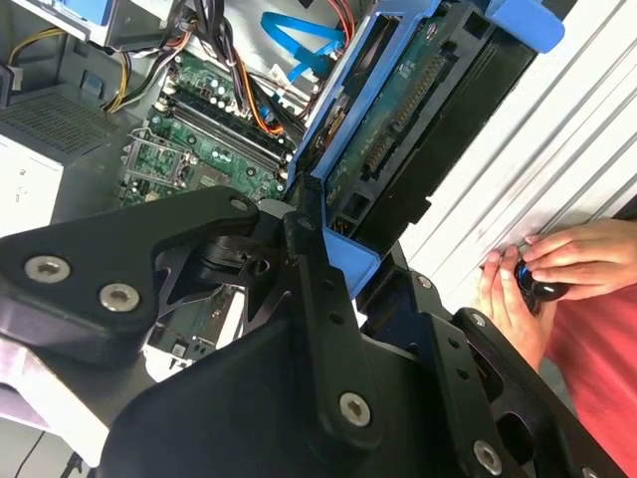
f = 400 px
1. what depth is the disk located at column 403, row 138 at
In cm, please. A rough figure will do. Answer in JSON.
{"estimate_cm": 11}
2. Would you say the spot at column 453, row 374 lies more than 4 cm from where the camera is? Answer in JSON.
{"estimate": true}
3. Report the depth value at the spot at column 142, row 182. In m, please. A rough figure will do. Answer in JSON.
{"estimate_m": 0.47}
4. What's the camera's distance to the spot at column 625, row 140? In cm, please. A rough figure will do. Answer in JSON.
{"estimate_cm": 44}
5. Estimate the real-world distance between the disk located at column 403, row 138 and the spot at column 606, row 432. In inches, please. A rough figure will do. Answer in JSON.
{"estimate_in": 27}
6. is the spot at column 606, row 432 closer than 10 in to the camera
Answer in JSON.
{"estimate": false}
